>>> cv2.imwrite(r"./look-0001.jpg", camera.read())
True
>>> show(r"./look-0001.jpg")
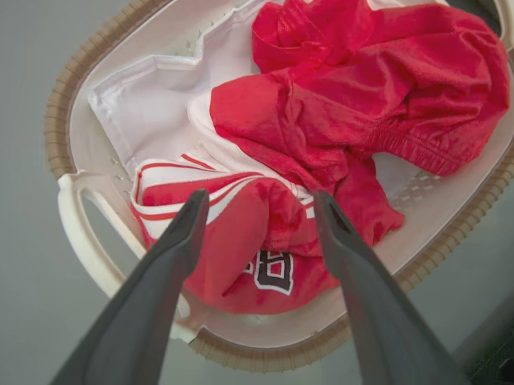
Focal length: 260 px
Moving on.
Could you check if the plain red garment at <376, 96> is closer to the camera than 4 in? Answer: No.
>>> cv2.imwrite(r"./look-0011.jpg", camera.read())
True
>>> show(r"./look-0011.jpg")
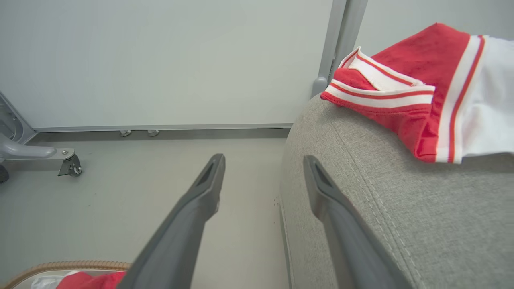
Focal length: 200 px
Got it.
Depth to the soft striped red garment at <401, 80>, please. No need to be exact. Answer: 7 in.
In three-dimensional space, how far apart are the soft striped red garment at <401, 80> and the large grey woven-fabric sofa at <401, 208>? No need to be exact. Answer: 5 in.
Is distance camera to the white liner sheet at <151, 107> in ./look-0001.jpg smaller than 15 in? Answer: Yes.
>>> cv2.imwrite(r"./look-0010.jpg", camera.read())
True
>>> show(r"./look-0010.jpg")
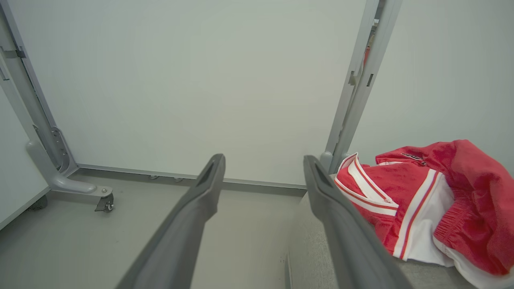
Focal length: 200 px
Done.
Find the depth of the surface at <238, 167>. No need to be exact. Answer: 29 in.
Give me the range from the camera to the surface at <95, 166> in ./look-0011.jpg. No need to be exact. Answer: 25 in.
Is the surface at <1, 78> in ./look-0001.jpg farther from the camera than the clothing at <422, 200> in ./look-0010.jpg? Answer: Yes.
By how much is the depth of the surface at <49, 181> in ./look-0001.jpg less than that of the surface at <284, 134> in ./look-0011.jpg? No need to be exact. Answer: 18 in.
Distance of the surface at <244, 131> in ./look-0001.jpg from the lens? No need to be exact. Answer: 8 in.
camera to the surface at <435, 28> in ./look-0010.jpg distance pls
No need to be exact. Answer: 19 in.
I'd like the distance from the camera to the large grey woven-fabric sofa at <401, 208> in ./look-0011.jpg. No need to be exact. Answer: 6 in.
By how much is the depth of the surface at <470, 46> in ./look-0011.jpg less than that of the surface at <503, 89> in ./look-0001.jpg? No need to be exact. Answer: 1 in.
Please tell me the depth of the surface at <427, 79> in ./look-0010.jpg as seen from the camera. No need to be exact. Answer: 21 in.
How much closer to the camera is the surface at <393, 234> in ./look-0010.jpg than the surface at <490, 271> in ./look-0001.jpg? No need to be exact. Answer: 4 in.
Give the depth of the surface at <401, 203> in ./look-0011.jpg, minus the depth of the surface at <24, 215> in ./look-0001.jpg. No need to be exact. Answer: -6 in.
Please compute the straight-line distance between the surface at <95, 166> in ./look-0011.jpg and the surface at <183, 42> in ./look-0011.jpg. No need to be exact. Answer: 20 in.
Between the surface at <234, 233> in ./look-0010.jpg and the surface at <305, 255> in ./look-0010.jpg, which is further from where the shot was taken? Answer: The surface at <234, 233> in ./look-0010.jpg.
